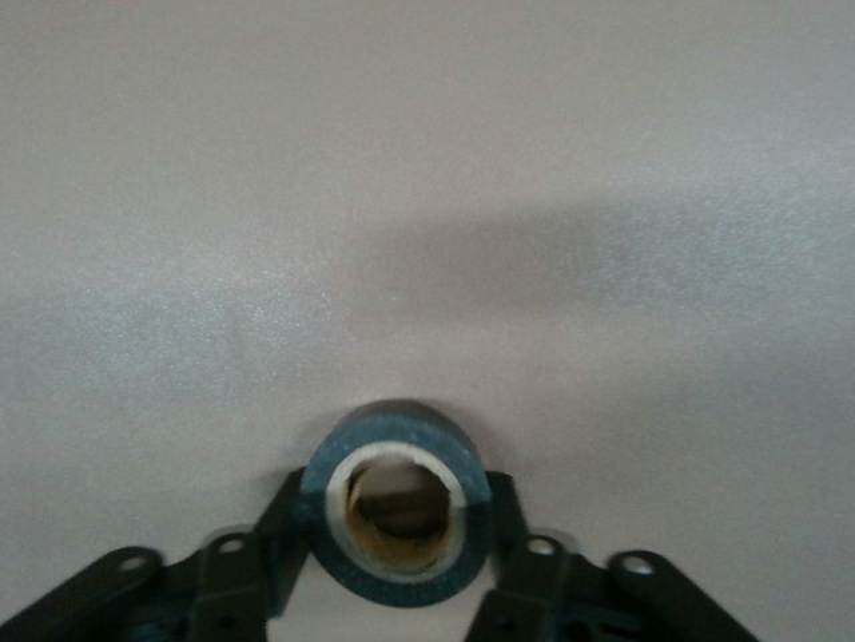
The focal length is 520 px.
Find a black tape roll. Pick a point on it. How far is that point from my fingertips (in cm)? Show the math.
Where the fingertips would meet: at (399, 522), depth ≈ 16.4 cm
Black tape roll: at (414, 569), depth ≈ 13.7 cm
Forward = object depth - fingertip depth = 13.7 - 16.4 = -2.7 cm
Right of the fingertips ≈ 0.6 cm
Down from the fingertips ≈ 0.2 cm
Total distance = √(forward² + right² + down²) = √((-2.7)² + 0.6² + 0.2²) = 2.8 cm
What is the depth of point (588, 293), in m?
0.14
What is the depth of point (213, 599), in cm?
9.0
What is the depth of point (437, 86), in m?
0.14
